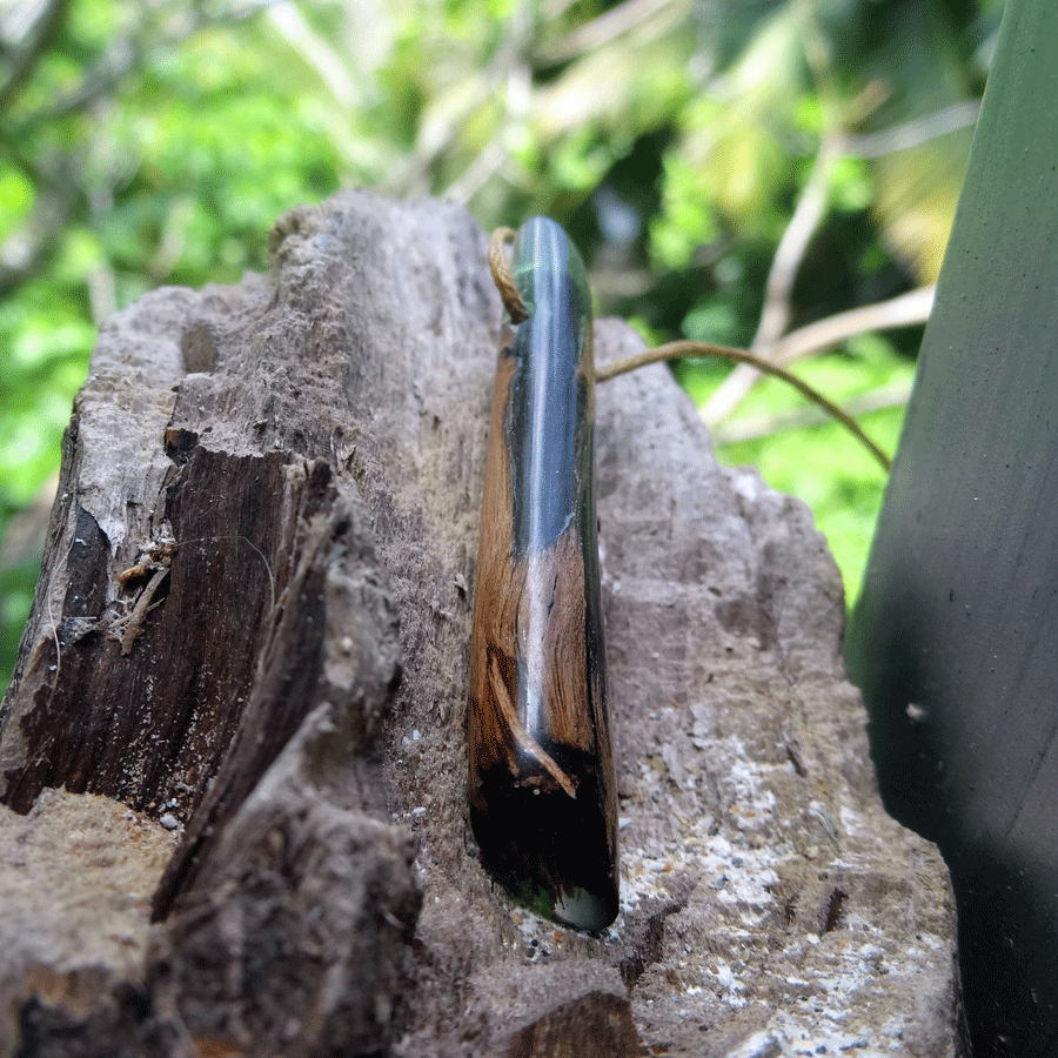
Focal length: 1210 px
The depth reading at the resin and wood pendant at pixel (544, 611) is 8.1 cm.
